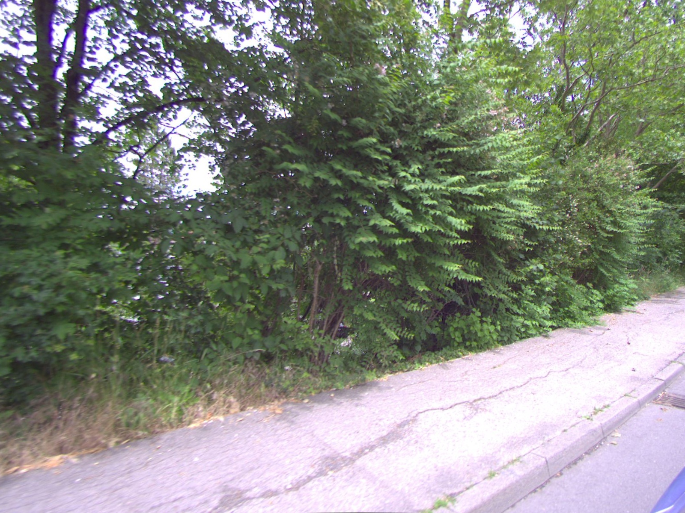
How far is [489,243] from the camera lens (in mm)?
6354

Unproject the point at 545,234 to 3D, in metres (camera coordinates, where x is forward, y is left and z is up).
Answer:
(7.69, -3.75, 0.39)

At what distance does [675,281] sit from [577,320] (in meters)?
12.5

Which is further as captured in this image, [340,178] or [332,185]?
[332,185]

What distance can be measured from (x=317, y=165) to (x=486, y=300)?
4172 millimetres

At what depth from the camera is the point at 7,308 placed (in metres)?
2.88

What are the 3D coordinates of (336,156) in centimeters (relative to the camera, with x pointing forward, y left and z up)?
(438, 6, 99)

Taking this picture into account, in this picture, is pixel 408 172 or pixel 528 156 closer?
pixel 408 172

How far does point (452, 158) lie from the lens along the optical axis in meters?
5.02

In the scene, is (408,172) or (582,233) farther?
(582,233)

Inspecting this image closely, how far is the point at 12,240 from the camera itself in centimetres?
334

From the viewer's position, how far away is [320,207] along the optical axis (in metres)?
4.31

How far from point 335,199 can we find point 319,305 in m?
1.56

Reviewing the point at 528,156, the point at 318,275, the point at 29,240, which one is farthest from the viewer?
the point at 528,156

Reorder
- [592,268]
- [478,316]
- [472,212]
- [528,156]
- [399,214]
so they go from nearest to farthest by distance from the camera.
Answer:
1. [399,214]
2. [472,212]
3. [528,156]
4. [478,316]
5. [592,268]

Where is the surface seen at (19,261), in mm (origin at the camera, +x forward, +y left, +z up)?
(3012, 2201, -35)

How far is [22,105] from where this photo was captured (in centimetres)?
322

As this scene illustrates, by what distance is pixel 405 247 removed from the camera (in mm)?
4833

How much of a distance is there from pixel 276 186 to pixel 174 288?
1366 mm

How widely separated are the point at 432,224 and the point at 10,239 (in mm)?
3968

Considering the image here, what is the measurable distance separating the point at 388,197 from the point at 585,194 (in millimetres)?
5859

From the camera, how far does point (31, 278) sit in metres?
2.95

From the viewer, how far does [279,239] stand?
4.07 metres
